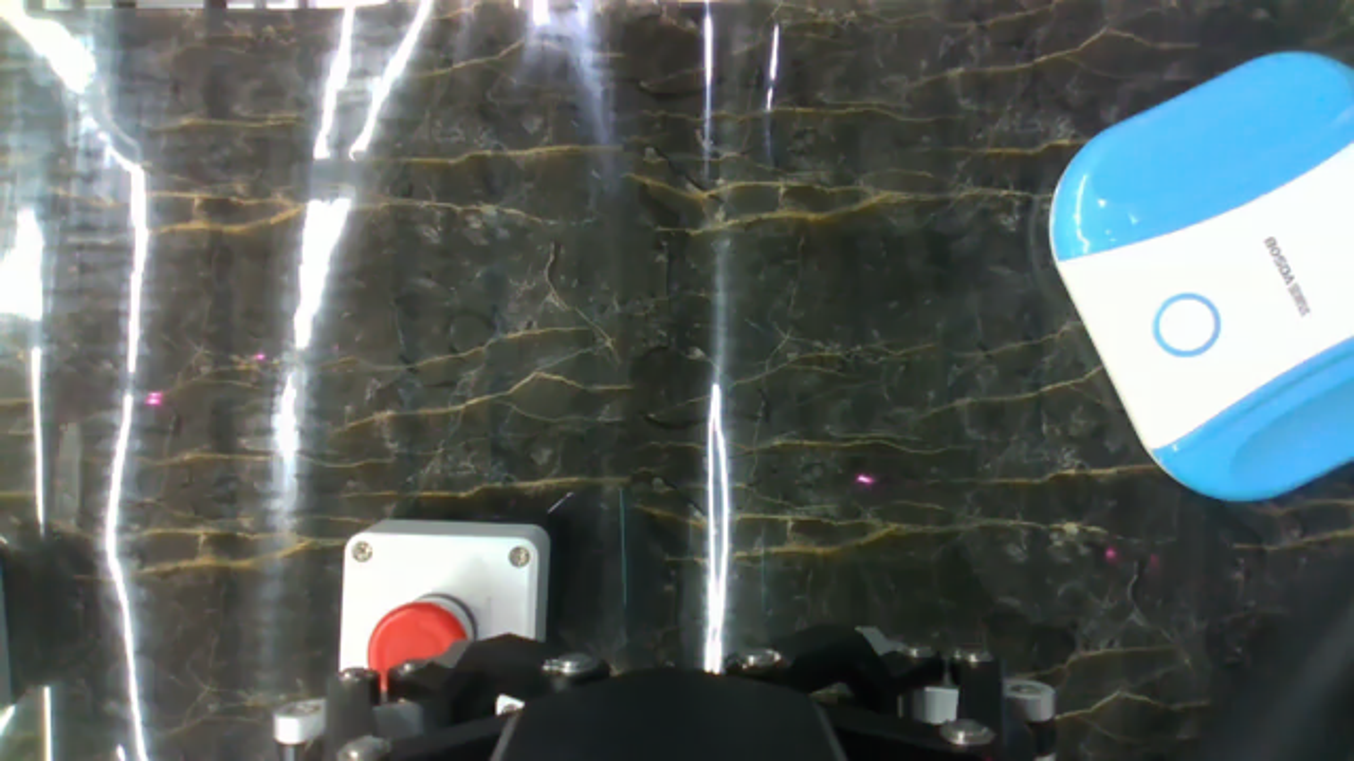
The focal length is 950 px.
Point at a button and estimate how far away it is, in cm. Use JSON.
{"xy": [1190, 324], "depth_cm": 39.8}
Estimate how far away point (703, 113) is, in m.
0.423
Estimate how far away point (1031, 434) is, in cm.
42.7
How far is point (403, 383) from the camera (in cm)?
42.0
